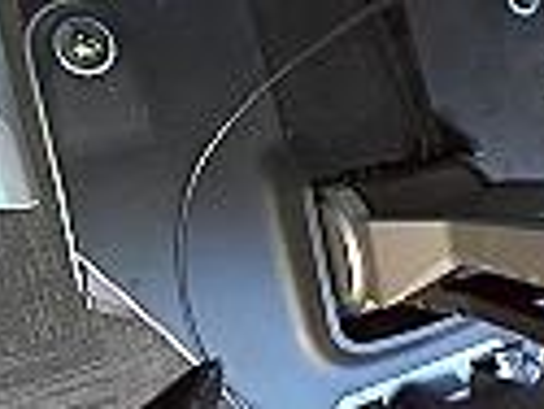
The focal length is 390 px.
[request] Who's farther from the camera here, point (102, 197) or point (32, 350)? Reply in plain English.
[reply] The farther one is point (32, 350).
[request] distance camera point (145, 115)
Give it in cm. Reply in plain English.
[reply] About 39.2 centimeters.
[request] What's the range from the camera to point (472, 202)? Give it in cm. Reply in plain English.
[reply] Around 30.9 centimeters.
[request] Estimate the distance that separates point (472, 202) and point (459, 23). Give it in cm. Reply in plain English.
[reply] Just about 31.3 centimeters.
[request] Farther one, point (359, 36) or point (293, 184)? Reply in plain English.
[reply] Looks like point (359, 36).
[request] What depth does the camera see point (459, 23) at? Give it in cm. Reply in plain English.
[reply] Maybe 50.5 centimeters.
